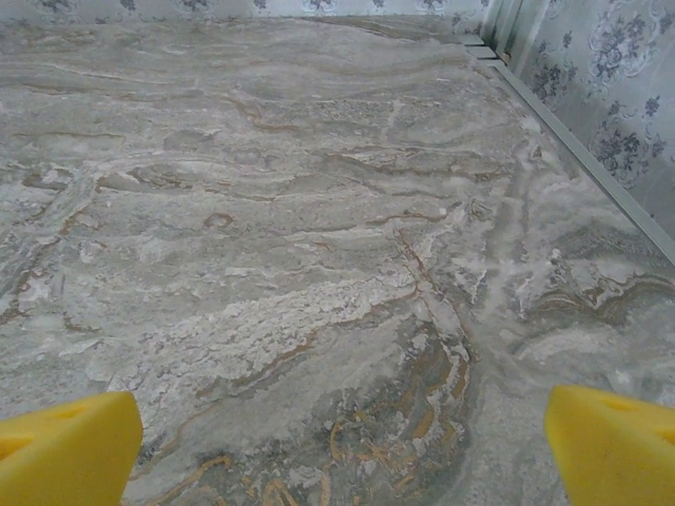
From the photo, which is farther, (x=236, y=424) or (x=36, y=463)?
(x=236, y=424)

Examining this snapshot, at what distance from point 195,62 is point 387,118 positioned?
0.539ft

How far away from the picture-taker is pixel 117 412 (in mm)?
87

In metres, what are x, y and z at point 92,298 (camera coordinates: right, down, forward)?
(-0.111, 0.020, 0.184)

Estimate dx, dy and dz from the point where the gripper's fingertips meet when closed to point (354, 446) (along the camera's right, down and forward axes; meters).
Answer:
(0.005, 0.036, 0.058)

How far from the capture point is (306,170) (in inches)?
9.91

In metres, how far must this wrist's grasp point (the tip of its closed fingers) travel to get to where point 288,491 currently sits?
0.069

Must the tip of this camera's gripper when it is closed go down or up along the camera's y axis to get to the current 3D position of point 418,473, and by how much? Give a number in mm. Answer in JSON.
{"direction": "down", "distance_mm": 44}

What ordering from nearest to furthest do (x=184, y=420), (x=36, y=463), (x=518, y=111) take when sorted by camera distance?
(x=36, y=463), (x=184, y=420), (x=518, y=111)

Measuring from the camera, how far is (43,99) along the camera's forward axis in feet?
0.926

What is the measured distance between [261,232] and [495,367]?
0.130 meters

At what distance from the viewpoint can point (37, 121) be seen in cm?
26.6

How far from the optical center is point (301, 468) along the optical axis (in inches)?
5.72

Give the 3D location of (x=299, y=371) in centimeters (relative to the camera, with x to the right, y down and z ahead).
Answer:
(-1.6, 4.8, 16.9)

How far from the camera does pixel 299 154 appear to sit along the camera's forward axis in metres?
0.261

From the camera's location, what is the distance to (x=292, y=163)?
0.255 meters

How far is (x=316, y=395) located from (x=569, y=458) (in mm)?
96

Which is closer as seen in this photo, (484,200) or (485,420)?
(485,420)

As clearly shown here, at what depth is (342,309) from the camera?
0.189 m

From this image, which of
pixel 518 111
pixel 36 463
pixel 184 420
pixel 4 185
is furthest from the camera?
pixel 518 111

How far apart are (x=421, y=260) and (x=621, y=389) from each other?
4.01 inches

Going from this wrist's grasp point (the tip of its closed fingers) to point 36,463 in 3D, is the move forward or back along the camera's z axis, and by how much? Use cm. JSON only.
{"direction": "back", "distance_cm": 2.8}

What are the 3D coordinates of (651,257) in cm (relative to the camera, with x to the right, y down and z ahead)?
(17.1, 0.2, 22.3)

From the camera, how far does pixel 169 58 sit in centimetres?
33.1

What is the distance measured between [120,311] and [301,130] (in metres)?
0.163

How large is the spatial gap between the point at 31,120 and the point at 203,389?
0.228 metres

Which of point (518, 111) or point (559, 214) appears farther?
point (518, 111)
